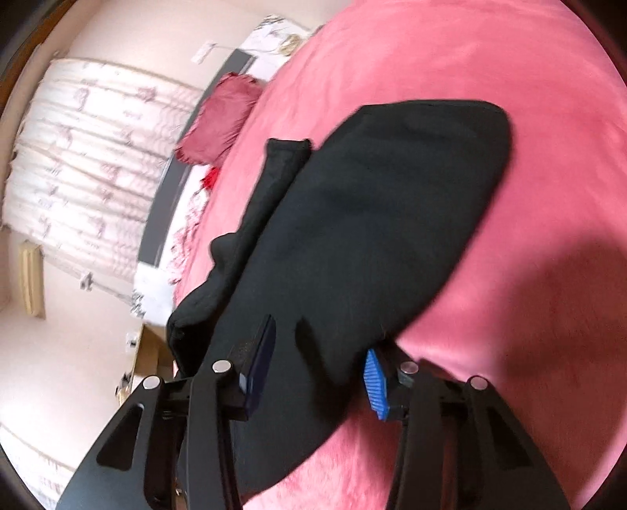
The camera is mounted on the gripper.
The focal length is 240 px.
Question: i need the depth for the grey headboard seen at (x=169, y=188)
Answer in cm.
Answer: about 145.6 centimetres

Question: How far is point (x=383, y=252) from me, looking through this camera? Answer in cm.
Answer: about 11.4 centimetres

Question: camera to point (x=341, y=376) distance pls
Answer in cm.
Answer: about 11.2 centimetres

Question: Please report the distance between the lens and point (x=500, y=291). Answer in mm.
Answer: about 62 millimetres

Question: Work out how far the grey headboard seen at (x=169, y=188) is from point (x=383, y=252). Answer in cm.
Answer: about 178.7 centimetres

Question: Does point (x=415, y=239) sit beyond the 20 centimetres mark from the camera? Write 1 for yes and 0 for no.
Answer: 0

